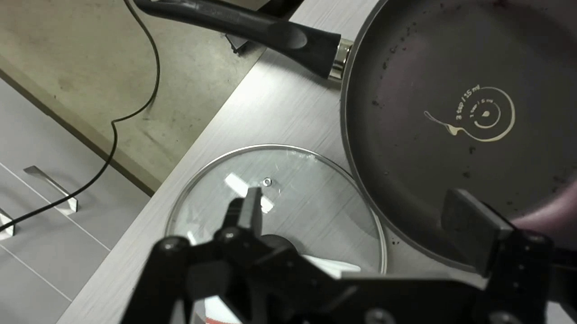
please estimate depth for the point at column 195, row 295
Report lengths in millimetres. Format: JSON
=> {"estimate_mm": 110}
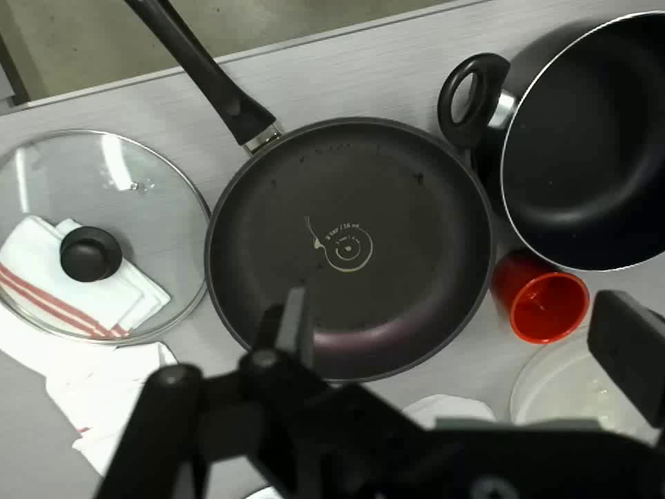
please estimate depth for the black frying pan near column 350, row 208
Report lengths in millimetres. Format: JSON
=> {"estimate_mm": 567}
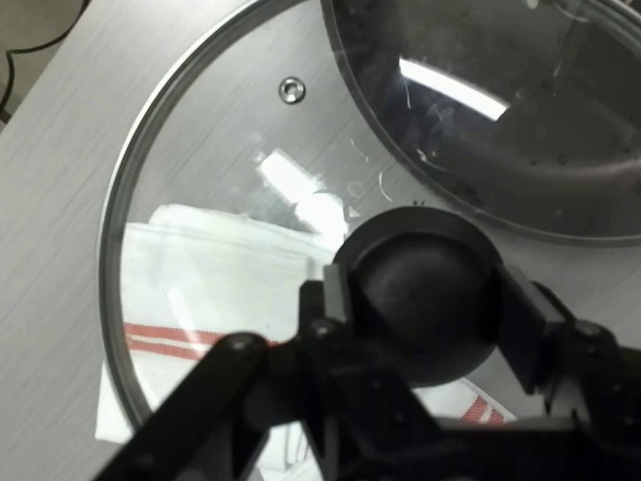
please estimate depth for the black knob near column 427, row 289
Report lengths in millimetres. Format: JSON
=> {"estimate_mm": 161}
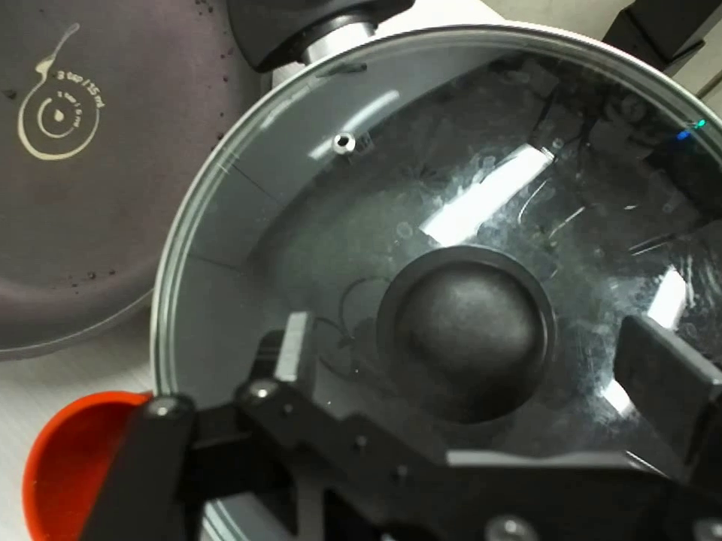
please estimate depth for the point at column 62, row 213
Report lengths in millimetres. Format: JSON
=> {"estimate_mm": 354}
